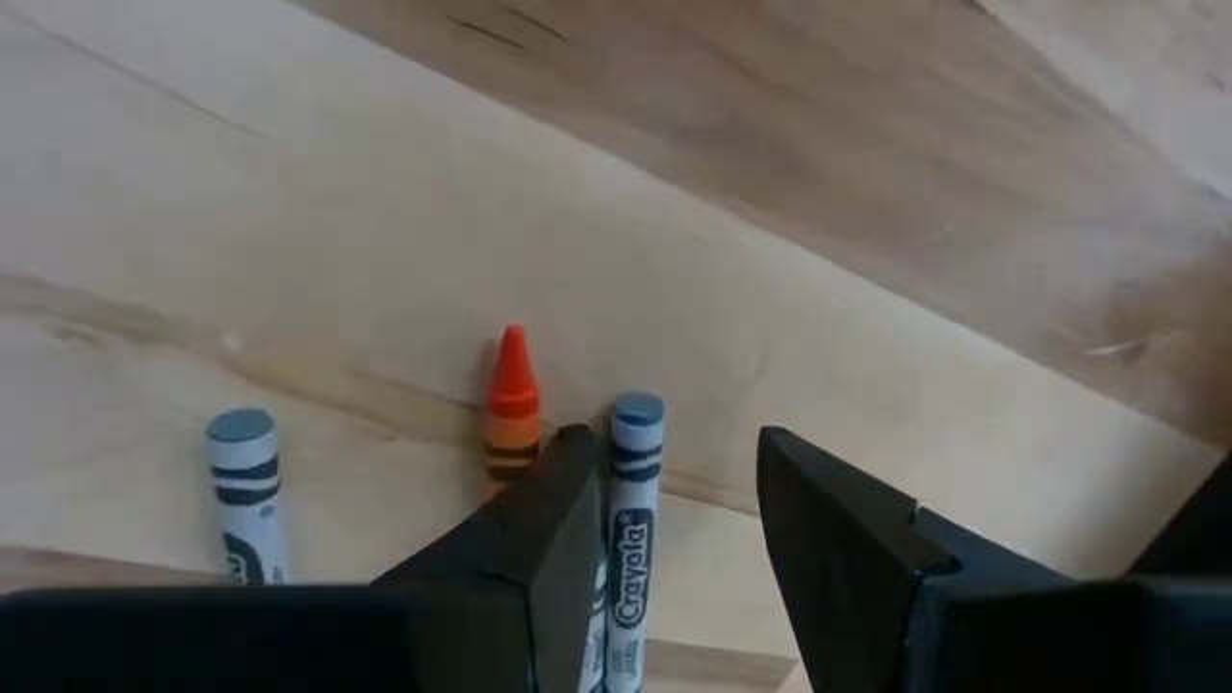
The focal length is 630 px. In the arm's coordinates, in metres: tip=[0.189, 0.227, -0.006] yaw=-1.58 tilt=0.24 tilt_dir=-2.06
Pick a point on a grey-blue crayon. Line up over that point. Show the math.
Grey-blue crayon: pixel (632, 489)
Spot straight below the gripper: (680, 433)
Error right in the image ≈ -0.010 m
Error up in the image ≈ -0.006 m
Image right, in the arm's axes = (cos(yaw), sin(yaw)) = (cos(-1.58), sin(-1.58)) = (-0.009, -1.000)
Image up, in the arm's axes = (-sin(yaw), cos(yaw)) = (1.000, -0.009)
Move = error right * image right + error up * image up = -0.010 * (-0.009, -1.000) + (-0.006) * (1.000, -0.009) = (-0.006, 0.010) m
New position = tip + move = (0.189, 0.227) + (-0.006, 0.010) = (0.183, 0.237) m
Length of the move = sqrt((-0.006)^2 + 0.010^2) = 0.012 m
Lined up before the move (within 0.02 m)? 0.012 < 0.02, so yes
